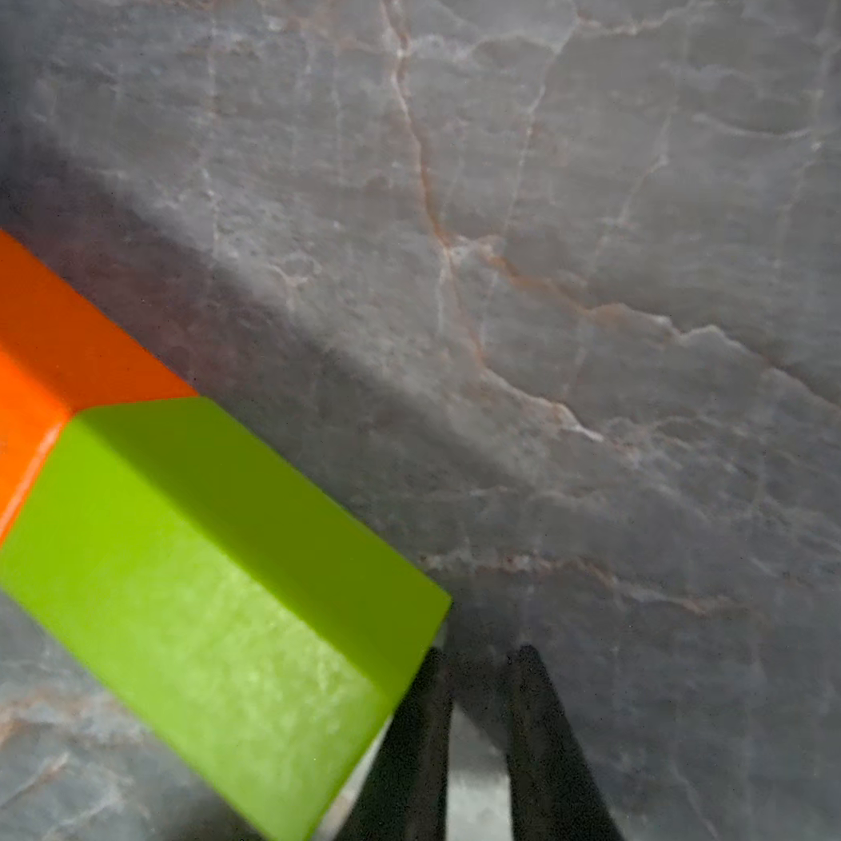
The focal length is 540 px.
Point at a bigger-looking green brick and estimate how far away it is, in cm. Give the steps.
Pixel: (247, 615)
Endpoints: (46, 461), (376, 732)
Size in the image = sqrt((376 - 46)^2 + (732 - 461)^2) = 427 px
Physical size ≈ 5.9 cm
Depth = focal length * physical size / size in the image = 540 * 5.9 / 427 = 7.5 cm
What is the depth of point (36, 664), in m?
0.115
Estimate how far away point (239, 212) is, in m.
0.107
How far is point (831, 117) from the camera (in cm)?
8.9
